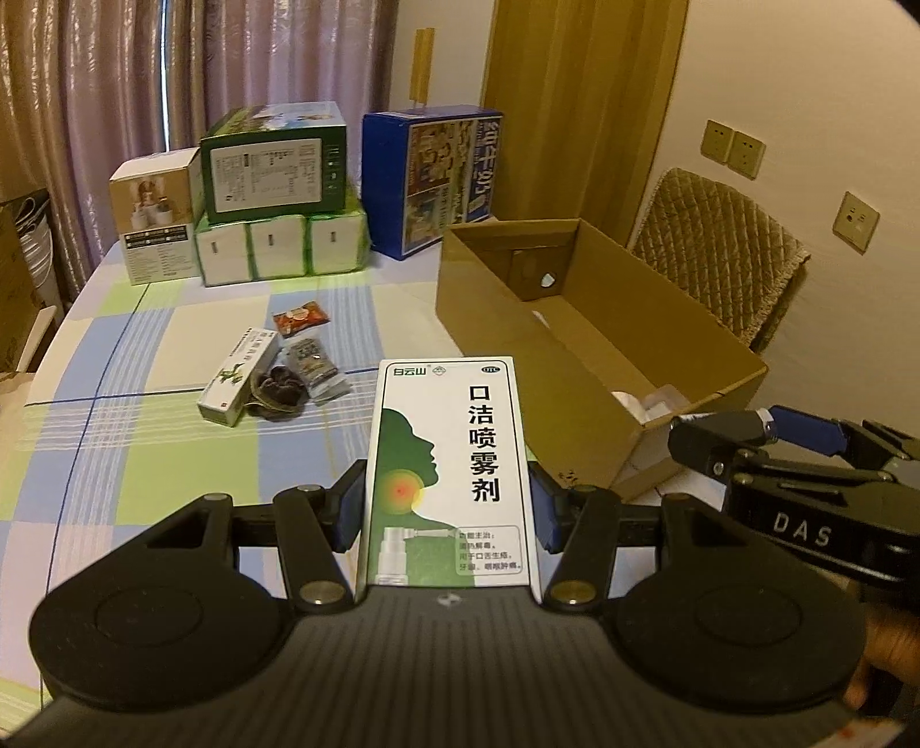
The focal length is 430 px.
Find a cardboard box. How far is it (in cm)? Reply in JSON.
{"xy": [426, 162], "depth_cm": 59.8}
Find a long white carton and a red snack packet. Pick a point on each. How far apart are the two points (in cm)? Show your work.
Long white carton: at (448, 510), depth ≈ 12.3 cm
Red snack packet: at (308, 315), depth ≈ 51.9 cm
Offset in the image plane ≈ 20.5 cm
Depth offset = 51.9 - 12.3 = 39.6 cm
Total distance = sqrt(offset in the image plane^2 + depth offset^2) = sqrt(20.5^2 + 39.6^2) = 44.6 cm
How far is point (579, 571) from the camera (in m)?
0.066
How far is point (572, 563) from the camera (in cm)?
6.9
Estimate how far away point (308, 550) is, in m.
0.073
